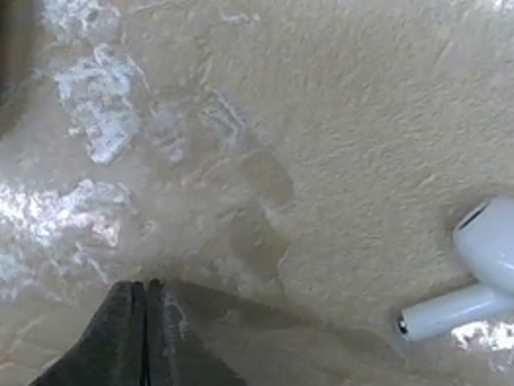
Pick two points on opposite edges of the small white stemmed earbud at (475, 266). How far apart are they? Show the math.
Physical size ~ 1.7 cm
Edge pixels: (459, 226), (496, 315)
Apparent size = sqrt((496 - 459)**2 + (315 - 226)**2) = 96 px
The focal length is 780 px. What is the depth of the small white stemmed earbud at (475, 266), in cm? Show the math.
Depth = focal length * physical size / apparent size = 780 * 1.7 / 96 = 13.8 cm
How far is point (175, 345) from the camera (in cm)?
10.7
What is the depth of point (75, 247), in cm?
15.5
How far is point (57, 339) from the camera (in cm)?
16.0
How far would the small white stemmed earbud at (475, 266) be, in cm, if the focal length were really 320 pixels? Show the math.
Depth = focal length * physical size / apparent size = 320 * 1.7 / 96 = 5.7 cm
